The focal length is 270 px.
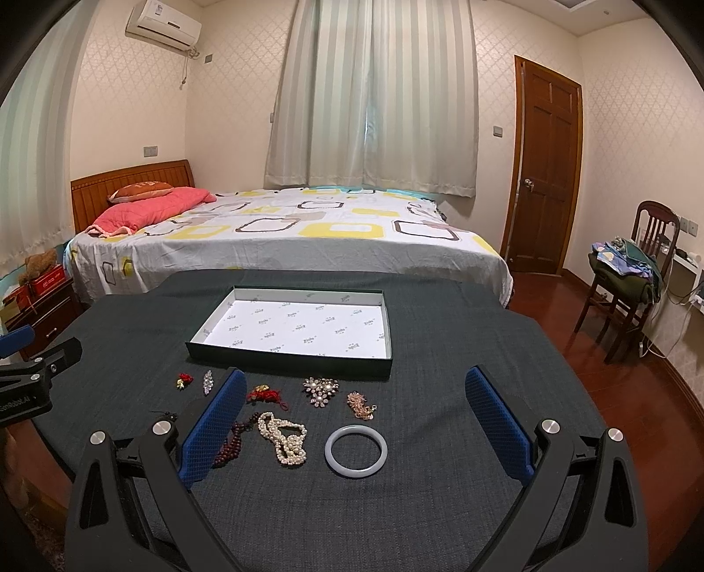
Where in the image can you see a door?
[546, 176]

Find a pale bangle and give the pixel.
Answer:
(356,449)

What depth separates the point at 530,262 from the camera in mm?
2126

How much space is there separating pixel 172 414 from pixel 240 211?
115.9 centimetres

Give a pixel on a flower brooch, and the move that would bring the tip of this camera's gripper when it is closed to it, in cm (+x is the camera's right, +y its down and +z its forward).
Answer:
(320, 390), offset (-4.6, 8.7, 20.7)

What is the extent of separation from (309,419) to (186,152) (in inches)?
102.84

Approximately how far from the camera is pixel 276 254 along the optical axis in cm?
75.3

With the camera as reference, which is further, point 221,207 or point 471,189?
point 471,189

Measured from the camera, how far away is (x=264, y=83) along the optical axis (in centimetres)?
161.7

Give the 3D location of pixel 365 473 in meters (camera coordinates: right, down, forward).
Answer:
(0.011, 0.185, 0.235)

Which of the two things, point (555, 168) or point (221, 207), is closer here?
point (221, 207)

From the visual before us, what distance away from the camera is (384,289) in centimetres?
65.0

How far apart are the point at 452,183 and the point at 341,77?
47.01 inches

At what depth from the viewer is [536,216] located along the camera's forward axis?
192.3 centimetres

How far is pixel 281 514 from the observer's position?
0.619 feet

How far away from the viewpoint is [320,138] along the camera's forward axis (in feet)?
5.777

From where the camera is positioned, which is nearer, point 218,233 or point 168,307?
point 168,307

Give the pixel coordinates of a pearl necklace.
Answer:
(284,434)

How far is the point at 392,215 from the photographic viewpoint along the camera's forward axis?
110.5cm

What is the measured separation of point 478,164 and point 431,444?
215.7 centimetres

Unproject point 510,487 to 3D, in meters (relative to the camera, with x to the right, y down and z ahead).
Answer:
(0.170, 0.211, 0.203)
